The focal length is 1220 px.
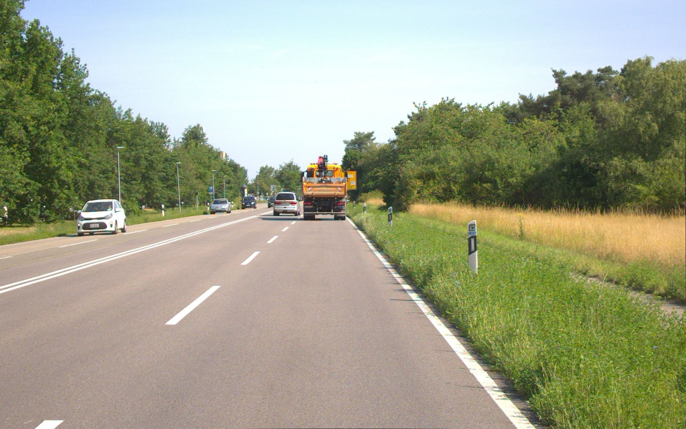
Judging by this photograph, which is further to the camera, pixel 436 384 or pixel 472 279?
pixel 472 279

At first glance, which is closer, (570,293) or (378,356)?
(378,356)

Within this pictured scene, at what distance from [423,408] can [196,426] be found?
170 centimetres

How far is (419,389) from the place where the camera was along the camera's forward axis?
9.81 m

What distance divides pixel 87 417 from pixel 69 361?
2.85 m

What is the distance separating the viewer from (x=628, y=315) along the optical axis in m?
12.6

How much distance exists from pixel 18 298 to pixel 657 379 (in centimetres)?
1086

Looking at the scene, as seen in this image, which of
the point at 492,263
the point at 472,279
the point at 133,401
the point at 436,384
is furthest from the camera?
the point at 492,263

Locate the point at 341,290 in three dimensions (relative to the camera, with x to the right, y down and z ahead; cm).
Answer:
(2, 128, 1960)

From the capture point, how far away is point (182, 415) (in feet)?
28.2

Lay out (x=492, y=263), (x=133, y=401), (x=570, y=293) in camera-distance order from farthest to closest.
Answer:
(x=492, y=263)
(x=570, y=293)
(x=133, y=401)

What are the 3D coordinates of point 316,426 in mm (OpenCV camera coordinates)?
(-161, 1437, 8186)

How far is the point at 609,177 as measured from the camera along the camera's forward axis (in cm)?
7983

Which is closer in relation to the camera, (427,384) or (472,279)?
(427,384)

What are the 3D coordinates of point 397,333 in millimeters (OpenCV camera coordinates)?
(642, 1385, 13839)

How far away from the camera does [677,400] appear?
8160 mm

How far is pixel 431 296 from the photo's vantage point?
1860 cm

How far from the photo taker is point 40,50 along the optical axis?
76616 millimetres

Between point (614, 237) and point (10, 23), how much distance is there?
4272cm

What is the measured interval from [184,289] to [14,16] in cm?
4661

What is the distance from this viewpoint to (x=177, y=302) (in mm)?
17288

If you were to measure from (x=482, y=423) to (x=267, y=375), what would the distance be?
263cm

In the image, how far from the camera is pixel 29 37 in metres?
75.5
